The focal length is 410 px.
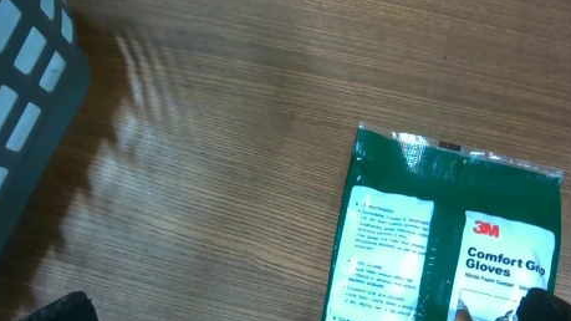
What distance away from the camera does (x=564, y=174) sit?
0.259 meters

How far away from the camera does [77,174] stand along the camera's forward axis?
270 millimetres

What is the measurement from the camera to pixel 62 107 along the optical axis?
0.263 meters

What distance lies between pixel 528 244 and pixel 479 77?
4.68 inches

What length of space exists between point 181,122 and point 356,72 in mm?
125

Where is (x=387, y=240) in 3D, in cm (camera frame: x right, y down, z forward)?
(6.1, 4.8, 23.8)

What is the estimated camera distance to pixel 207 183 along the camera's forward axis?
0.872 ft

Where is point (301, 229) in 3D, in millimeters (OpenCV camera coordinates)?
(11, 44, 256)

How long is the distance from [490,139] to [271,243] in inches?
6.41

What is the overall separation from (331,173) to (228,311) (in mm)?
108

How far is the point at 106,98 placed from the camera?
28.3cm

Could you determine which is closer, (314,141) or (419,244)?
(419,244)

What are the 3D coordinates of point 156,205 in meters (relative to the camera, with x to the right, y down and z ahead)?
(-0.083, 0.029, 0.263)

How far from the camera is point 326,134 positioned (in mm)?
272

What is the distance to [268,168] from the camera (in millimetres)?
267

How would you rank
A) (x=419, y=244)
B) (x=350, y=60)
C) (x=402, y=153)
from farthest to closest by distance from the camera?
(x=350, y=60) → (x=402, y=153) → (x=419, y=244)

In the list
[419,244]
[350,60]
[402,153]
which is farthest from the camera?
[350,60]

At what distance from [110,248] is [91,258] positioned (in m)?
0.013

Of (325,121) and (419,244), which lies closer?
(419,244)

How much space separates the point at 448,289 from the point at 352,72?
0.155m

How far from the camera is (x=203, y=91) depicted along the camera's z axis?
0.926ft

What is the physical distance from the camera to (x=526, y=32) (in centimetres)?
28.6

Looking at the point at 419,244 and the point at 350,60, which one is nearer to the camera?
the point at 419,244
